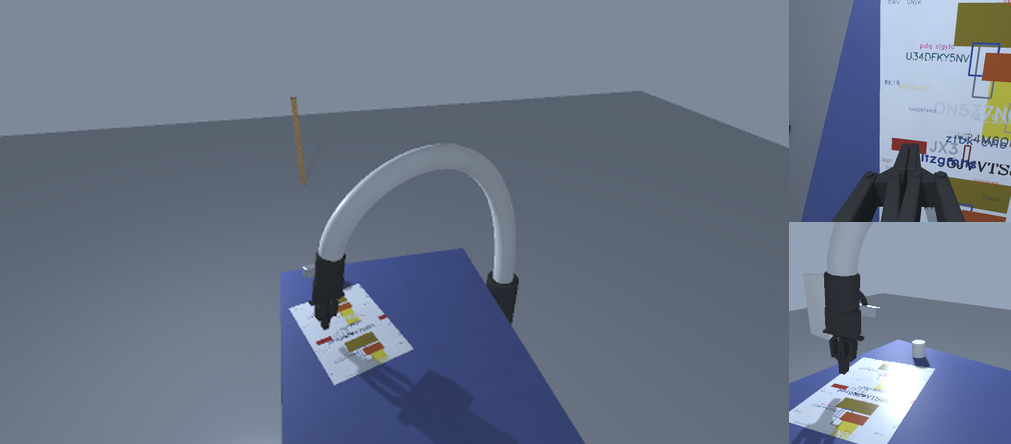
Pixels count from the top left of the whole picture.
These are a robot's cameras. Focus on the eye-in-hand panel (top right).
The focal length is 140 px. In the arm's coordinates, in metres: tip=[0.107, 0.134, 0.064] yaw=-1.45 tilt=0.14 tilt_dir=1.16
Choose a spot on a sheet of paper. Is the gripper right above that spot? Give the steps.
Sheet of paper: at (979, 102)
Spot straight below the gripper: (916, 138)
Offset right in the image: about 0.064 m
Offset up in the image: about 0.042 m
Image right, in the arm's axes = (cos(yaw), sin(yaw)) = (cos(-1.45), sin(-1.45)) = (0.121, -0.993)
Image up, in the arm's axes = (-sin(yaw), cos(yaw)) = (0.993, 0.121)
Move = offset right * image right + offset up * image up = 0.064 * (0.121, -0.993) + 0.042 * (0.993, 0.121) = (0.049, -0.058) m
New position = tip + move = (0.107, 0.134) + (0.049, -0.058) = (0.156, 0.076) m
Distance to move = sqrt(0.049^2 + (-0.058)^2) = 0.076 m
Lined up (within 0.02 m)? 0.076 >= 0.02, so no
